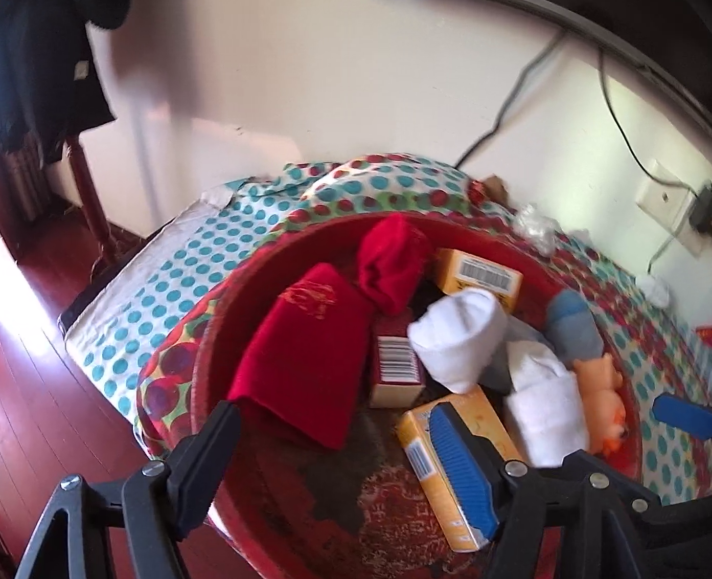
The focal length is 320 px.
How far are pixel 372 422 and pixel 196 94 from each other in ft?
2.512

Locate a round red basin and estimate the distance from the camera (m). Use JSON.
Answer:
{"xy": [289, 543], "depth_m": 0.121}

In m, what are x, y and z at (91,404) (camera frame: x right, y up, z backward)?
(-0.802, -0.331, -0.655)

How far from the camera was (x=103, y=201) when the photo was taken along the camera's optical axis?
3.516 feet

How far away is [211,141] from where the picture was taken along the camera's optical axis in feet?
2.094

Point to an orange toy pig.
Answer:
[605,405]

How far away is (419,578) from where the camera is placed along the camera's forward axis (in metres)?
0.113

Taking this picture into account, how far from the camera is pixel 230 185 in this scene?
0.602 metres

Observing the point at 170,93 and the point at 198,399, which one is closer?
the point at 198,399

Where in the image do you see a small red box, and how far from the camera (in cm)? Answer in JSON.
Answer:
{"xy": [396, 359], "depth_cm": 18.3}

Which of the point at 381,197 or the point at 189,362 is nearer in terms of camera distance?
the point at 189,362

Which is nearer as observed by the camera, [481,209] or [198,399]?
[198,399]

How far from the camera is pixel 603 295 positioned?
13.16 inches

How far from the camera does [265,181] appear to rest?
0.609 meters

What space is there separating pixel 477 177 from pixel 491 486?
0.490 metres

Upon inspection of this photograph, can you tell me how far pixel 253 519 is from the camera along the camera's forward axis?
116mm

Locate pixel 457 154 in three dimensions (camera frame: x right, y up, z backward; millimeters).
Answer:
(164, 217, -454)

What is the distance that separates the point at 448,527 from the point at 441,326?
11.5cm

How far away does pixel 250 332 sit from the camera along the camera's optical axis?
21.0 cm

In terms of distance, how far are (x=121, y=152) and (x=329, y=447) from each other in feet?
3.884
